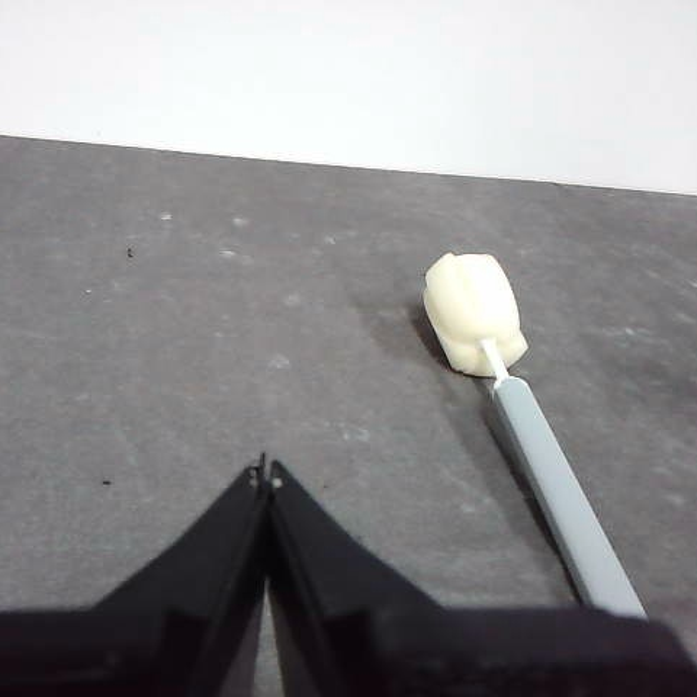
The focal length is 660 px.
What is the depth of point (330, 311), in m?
0.457
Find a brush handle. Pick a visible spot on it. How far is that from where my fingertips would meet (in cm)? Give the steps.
Where the fingertips would meet: pixel (264, 482), depth: about 13.3 cm
Brush handle: pixel (600, 580), depth: about 26.5 cm
Forward = object depth - fingertip depth = 26.5 - 13.3 = 13.2 cm
Right of the fingertips: about 13.4 cm
Down from the fingertips: about 6.5 cm
Distance = sqrt(forward^2 + right^2 + down^2) = sqrt(13.2^2 + 13.4^2 + 6.5^2) = 19.9 cm
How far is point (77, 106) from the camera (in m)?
0.673
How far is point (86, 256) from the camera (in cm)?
47.8
